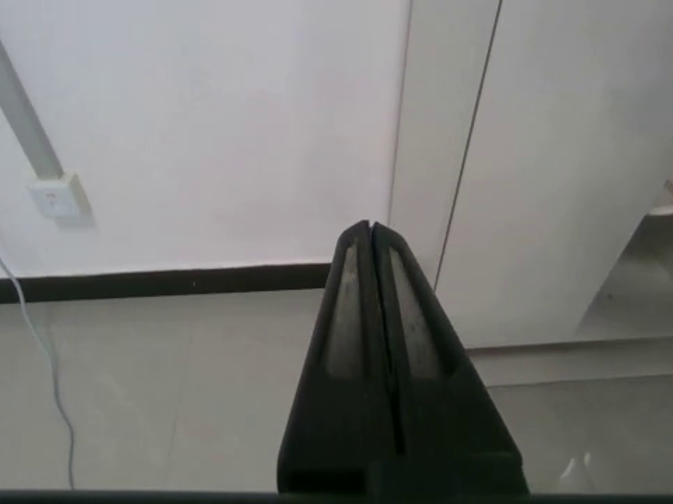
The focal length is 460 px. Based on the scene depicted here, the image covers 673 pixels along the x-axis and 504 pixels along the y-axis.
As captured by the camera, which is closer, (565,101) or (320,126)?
(565,101)

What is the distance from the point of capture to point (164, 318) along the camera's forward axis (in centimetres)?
85.3

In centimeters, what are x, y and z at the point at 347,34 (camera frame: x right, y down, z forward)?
(1.3, -28.9, 61.2)

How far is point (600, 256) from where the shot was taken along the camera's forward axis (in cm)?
57.3

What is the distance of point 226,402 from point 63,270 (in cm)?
38.7

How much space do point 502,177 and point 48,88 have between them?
597 mm

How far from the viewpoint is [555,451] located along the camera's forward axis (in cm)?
72.2

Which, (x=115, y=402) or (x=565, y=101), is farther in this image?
(x=115, y=402)

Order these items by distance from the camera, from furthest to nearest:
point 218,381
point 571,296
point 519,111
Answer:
point 218,381 → point 571,296 → point 519,111

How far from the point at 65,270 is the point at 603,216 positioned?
858 mm

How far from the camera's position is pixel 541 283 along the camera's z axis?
0.597 m

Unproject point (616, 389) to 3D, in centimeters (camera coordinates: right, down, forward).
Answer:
(48.7, 24.1, 79.8)

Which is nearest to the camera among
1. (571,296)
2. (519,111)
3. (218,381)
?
(519,111)

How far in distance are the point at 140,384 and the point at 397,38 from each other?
26.55 inches

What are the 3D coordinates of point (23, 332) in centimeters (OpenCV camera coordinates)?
(-57.2, 14.7, 82.5)

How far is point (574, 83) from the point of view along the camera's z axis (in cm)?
40.5

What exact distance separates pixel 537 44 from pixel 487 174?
0.126m

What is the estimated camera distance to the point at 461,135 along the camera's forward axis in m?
0.433

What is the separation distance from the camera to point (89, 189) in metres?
0.723

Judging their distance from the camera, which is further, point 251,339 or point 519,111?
point 251,339

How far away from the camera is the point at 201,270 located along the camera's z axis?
848 mm

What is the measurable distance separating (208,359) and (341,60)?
0.536 m

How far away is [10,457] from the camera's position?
68.9cm
